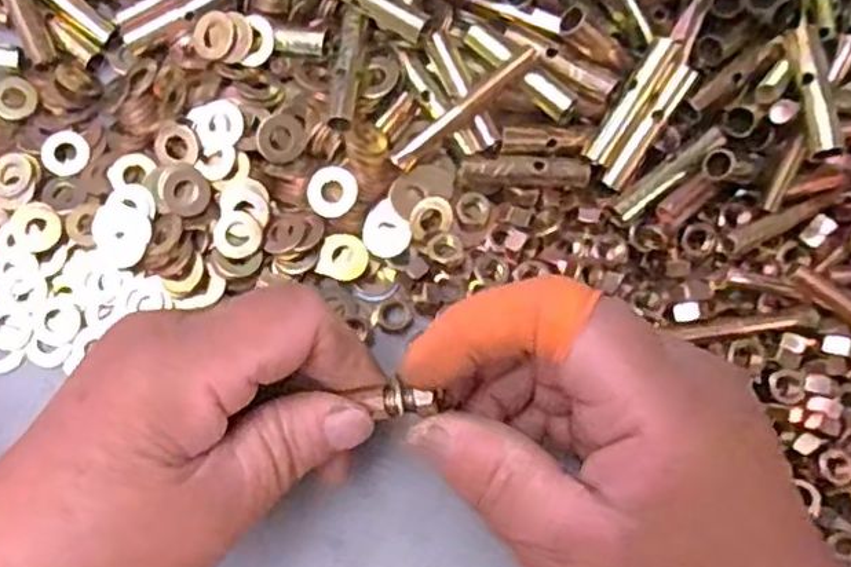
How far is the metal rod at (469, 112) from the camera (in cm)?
26.4
